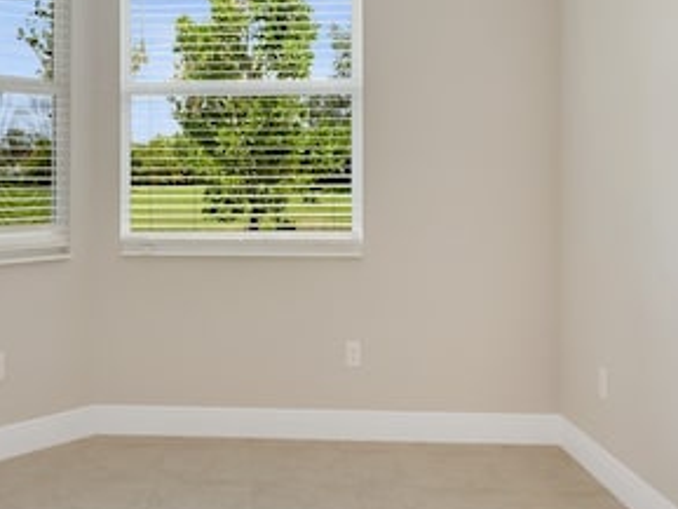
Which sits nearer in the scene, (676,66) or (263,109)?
(676,66)

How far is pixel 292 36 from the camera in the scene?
3.50m

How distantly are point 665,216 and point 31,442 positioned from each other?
8.79ft

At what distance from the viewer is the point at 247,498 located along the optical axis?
3.04 meters

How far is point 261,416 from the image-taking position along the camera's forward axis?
3.66 meters

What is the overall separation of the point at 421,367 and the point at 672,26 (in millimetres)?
1794

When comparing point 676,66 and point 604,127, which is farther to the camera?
point 604,127

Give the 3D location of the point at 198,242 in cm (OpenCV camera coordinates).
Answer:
(-67, -6, 352)

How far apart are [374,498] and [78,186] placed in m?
1.81

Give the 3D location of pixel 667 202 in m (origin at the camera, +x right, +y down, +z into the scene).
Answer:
(1.09, -0.20, 2.82)

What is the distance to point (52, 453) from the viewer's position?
10.9 ft

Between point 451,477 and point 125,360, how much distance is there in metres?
1.50

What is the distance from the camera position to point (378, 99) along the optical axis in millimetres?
3529

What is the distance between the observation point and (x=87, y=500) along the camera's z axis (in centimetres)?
291

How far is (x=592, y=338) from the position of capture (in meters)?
3.46

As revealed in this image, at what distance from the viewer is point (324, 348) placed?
12.0 feet

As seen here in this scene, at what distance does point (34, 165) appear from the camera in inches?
127

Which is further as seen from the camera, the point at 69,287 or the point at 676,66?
the point at 69,287

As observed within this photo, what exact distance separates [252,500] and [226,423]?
25.7 inches

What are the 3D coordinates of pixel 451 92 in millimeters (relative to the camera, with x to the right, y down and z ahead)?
(499, -755, 3567)

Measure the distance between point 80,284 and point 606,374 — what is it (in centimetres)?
226
